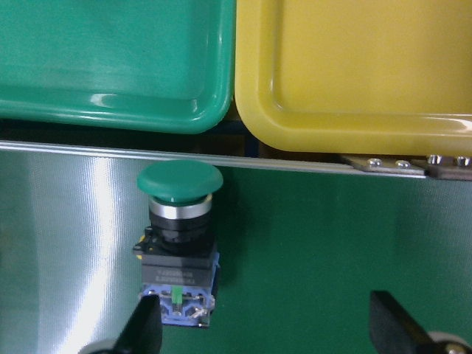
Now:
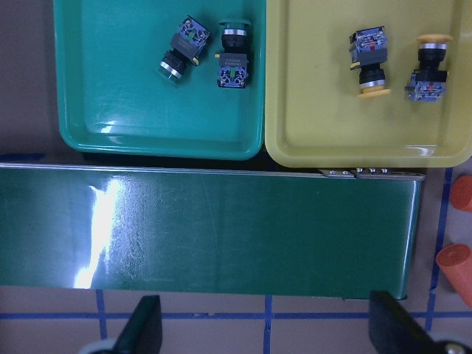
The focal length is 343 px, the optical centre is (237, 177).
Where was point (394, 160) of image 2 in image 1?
out of view
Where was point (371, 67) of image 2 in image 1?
out of view
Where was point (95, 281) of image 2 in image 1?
out of view
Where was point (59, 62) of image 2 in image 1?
out of view
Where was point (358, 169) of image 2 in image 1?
[433, 159]
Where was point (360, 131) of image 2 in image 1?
[424, 86]
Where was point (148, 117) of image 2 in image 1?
[19, 50]
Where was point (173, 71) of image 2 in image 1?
out of view
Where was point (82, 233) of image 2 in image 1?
out of view
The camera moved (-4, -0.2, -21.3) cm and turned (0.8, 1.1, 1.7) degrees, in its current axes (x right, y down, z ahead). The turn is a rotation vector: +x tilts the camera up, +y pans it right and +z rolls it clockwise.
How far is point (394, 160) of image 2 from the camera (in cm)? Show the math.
Same point in image 1: out of view, so can't triangulate
Depth by eye ≈ 42.4 cm
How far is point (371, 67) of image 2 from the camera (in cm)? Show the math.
Same point in image 1: out of view, so can't triangulate
Depth by eye ≈ 39.9 cm
